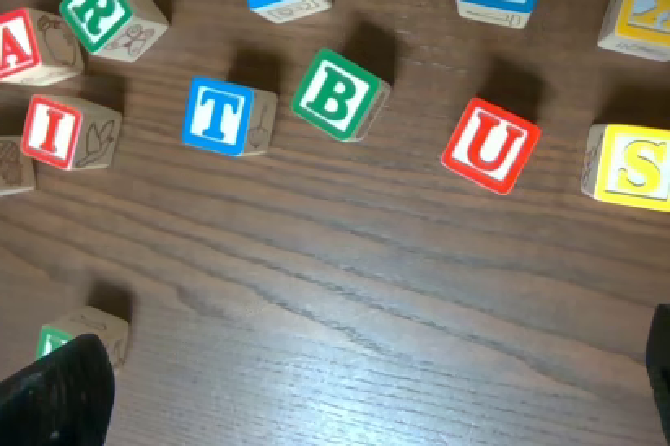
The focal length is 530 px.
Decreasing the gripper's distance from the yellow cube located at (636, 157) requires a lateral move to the right.
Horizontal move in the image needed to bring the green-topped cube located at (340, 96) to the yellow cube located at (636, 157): right.
